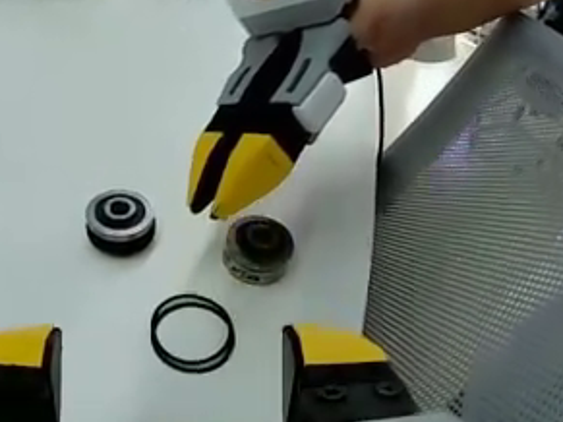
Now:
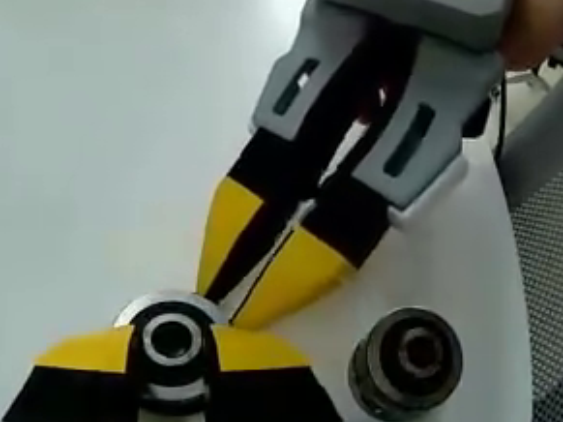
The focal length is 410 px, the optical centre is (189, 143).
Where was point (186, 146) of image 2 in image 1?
[150, 127]
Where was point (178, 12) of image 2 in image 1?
[162, 46]
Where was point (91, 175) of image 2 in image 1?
[89, 138]
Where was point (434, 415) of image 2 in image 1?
[278, 283]
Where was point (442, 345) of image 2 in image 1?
[277, 233]
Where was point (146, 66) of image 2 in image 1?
[132, 80]
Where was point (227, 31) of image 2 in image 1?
[194, 62]
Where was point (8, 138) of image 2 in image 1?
[37, 115]
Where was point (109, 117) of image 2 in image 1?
[103, 108]
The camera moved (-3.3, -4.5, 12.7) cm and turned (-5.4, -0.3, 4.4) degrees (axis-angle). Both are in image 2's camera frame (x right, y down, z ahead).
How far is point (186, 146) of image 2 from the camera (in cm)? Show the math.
Match in image 1: (150, 127)
Lens distortion: small
Without the rotation = (150, 127) rotated by (5.4, 0.3, -4.4) degrees = (149, 91)
Disparity in y = 91 - 146 = -55 px
Pixels from centre = 91 - 143 = -52 px
Depth = (focal length * move down - pixels from centre * move ahead) / disparity = (410 * (-4.5) - (-52) * 12.7) / (-55) = (-1845 - (-660.4)) / (-55) = -1184.6 / (-55) = 21.5 cm
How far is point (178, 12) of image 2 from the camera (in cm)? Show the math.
Match in image 1: (162, 46)
Lens distortion: small
Without the rotation = (162, 46) rotated by (5.4, 0.3, -4.4) degrees = (154, 7)
Disparity in x = 154 - 178 = -24 px
Pixels from centre = 154 - 189 = -35 px
Depth = (focal length * move right - pixels from centre * move ahead) / disparity = (410 * (-3.3) - (-35) * 12.7) / (-24) = (-1353 - (-444.5)) / (-24) = -908.5 / (-24) = 37.9 cm
